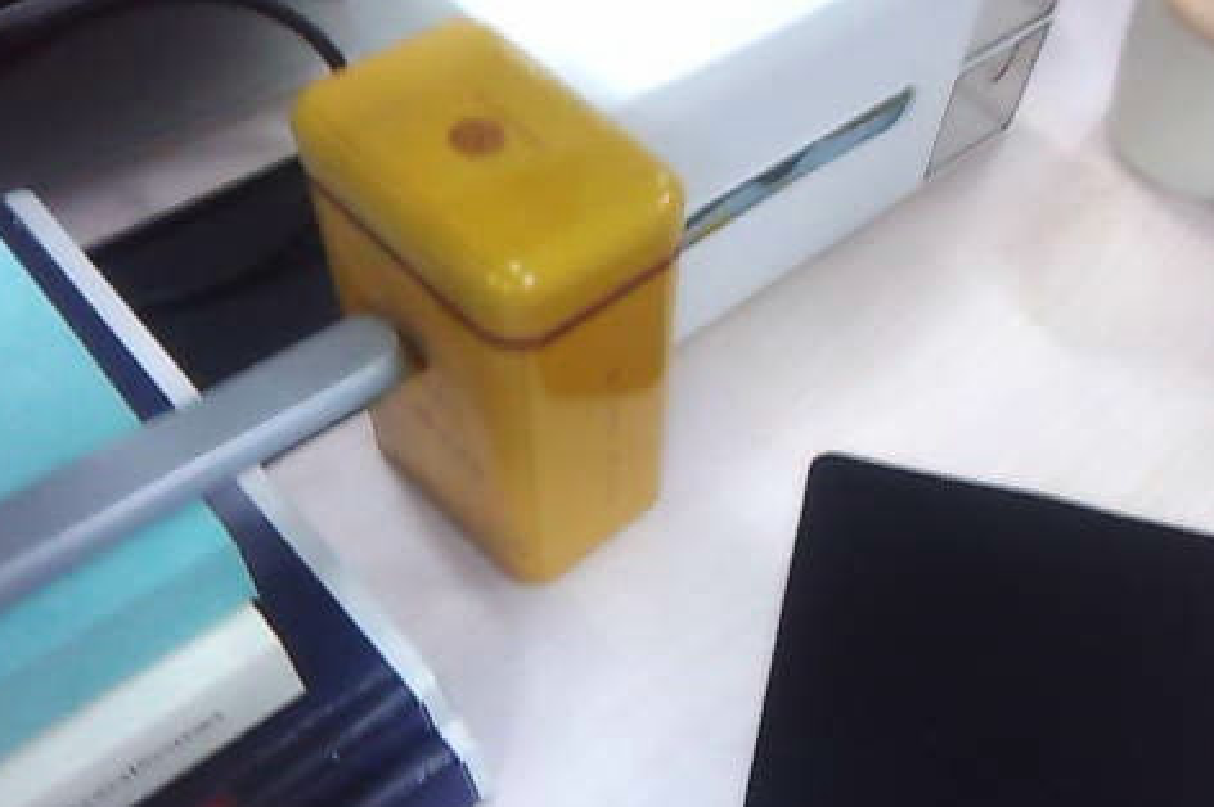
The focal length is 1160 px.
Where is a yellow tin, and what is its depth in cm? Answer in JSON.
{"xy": [497, 217], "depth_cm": 25.9}
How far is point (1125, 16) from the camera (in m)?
0.564
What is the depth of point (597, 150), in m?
0.275
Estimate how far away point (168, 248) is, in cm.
40.5
